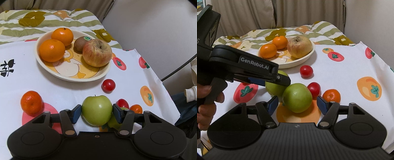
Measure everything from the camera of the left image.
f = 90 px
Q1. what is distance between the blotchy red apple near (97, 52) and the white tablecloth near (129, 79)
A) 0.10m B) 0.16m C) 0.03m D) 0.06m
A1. B

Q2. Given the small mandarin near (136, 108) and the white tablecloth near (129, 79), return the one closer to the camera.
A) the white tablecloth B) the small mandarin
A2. B

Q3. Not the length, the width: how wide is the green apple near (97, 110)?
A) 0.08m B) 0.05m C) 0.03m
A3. B

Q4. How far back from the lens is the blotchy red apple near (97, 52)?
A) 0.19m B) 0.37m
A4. A

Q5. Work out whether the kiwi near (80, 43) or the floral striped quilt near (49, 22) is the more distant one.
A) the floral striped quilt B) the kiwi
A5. A

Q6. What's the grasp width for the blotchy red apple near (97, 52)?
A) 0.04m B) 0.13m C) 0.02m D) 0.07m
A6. D

